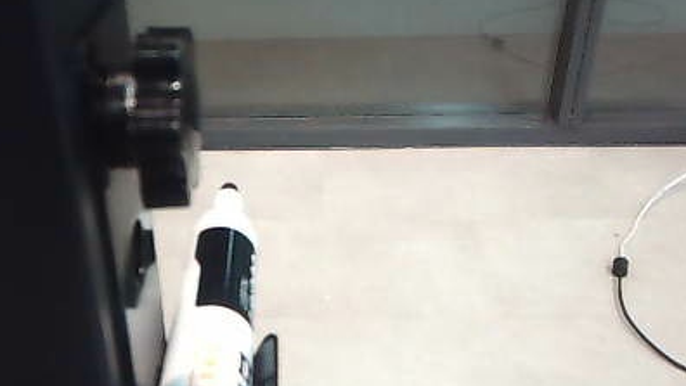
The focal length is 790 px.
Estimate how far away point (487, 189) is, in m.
1.686
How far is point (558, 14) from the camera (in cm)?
168.9
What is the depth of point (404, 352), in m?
1.283
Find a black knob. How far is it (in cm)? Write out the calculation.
Location: (151, 99)
Endpoints: (150, 30), (150, 206)
Span in the image = 206 - 30 = 176 px
Actual span ≈ 2.1 cm
Depth = focal length · actual span / span in the image = 790 · 2.1 / 176 = 9.4 cm
